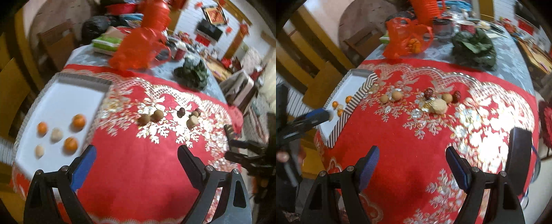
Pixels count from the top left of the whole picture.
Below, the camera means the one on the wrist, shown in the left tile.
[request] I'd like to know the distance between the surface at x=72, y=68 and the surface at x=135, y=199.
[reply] The surface at x=135, y=199 lies at a distance from the surface at x=72, y=68 of about 48.3 cm.
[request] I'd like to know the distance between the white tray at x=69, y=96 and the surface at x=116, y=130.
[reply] The surface at x=116, y=130 lies at a distance from the white tray at x=69, y=96 of about 18.4 cm.
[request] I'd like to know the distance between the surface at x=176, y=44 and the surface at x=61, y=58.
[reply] The surface at x=61, y=58 lies at a distance from the surface at x=176, y=44 of about 80.5 cm.
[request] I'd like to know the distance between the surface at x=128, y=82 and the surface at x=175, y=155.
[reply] The surface at x=175, y=155 lies at a distance from the surface at x=128, y=82 of about 26.5 cm.
